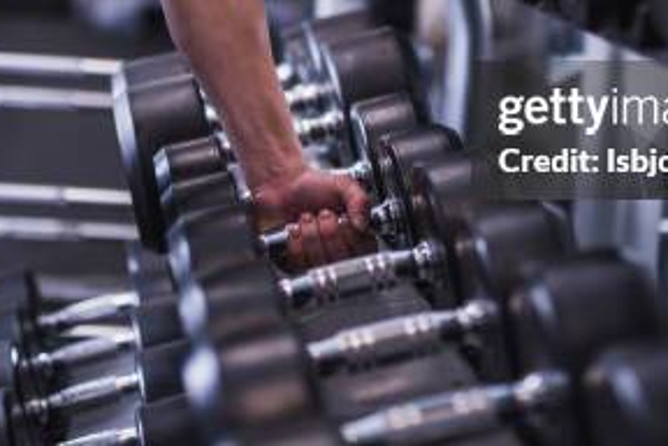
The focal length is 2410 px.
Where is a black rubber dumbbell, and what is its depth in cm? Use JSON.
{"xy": [344, 277], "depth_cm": 213.4}
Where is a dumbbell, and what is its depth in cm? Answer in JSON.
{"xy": [404, 337], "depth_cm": 194.5}
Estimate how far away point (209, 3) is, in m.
2.352
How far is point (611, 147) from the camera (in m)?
2.121
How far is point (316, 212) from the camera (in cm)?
230.7
